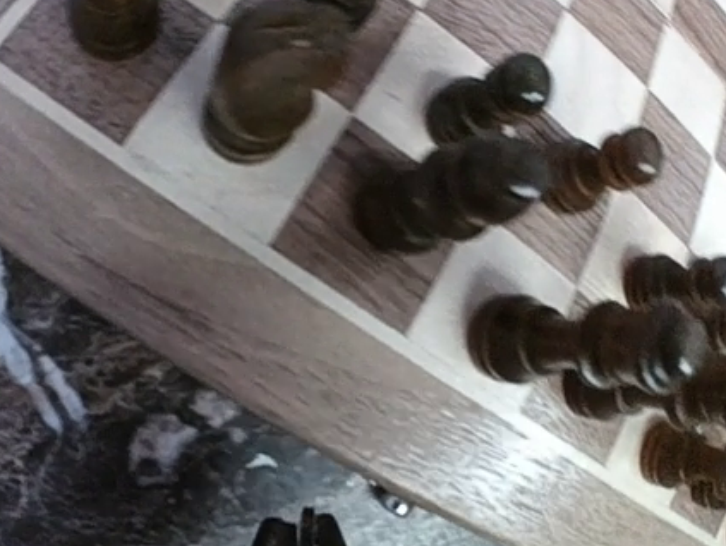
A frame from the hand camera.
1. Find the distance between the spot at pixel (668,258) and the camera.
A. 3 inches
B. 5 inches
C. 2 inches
B. 5 inches
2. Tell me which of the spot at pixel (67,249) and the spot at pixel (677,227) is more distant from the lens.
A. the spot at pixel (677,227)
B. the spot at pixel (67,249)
A. the spot at pixel (677,227)
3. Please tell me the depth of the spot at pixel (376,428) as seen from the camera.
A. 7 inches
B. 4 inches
B. 4 inches
